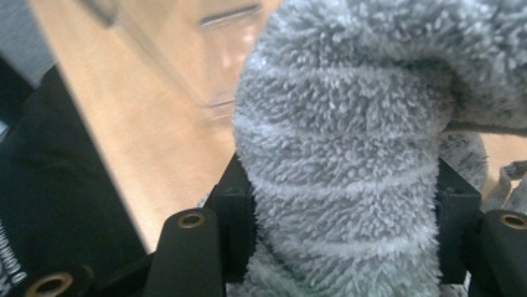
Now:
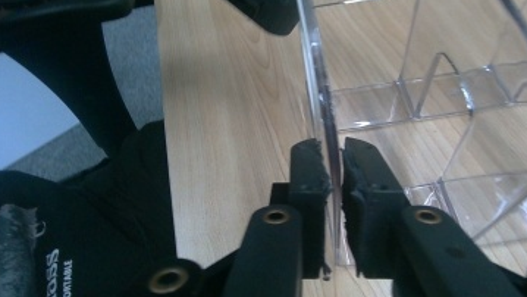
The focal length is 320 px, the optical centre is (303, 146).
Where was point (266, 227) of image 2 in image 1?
on the gripper
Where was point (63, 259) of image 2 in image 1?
out of view
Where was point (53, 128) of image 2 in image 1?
out of view
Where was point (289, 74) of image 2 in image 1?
out of view
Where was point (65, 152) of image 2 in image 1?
out of view
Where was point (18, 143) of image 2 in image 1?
out of view
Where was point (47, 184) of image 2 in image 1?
out of view
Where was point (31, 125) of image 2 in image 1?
out of view
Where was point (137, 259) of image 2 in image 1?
[76, 194]
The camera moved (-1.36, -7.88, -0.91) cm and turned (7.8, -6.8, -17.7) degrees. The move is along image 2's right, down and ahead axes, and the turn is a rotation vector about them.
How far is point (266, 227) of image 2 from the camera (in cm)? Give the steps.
Same point in image 1: it moves with the camera, so can't triangulate
Depth by eye ≈ 6.7 cm
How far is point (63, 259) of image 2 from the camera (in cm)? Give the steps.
Same point in image 1: out of view, so can't triangulate
Depth by eye ≈ 25.7 cm
